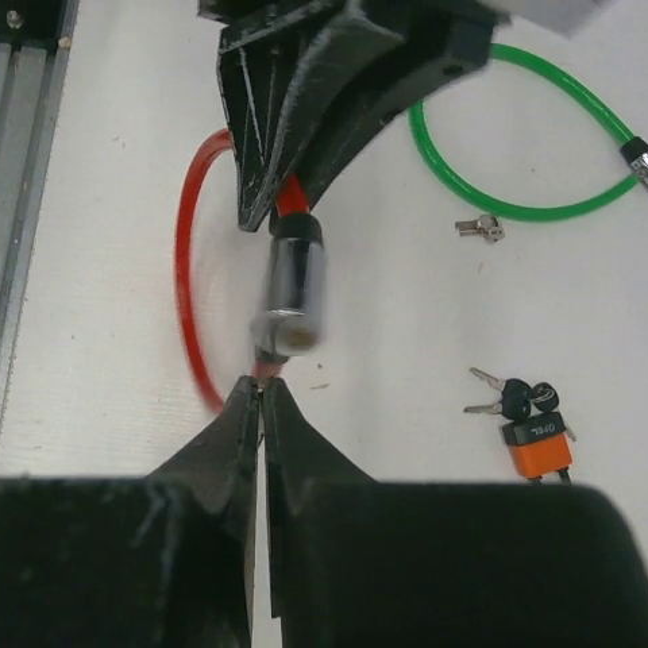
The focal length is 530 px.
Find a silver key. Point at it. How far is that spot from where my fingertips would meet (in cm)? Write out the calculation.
Where the fingertips would meet: at (262, 390), depth ≈ 14.9 cm
Silver key: at (486, 226), depth ≈ 46.4 cm
Ahead = object depth - fingertip depth = 46.4 - 14.9 = 31.5 cm
Right of the fingertips ≈ 19.5 cm
Down from the fingertips ≈ -10.8 cm
Total distance = sqrt(ahead^2 + right^2 + down^2) = sqrt(31.5^2 + 19.5^2 + (-10.8)^2) = 38.6 cm
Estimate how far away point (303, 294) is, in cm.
18.0
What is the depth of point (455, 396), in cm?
42.7
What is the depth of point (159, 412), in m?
0.393
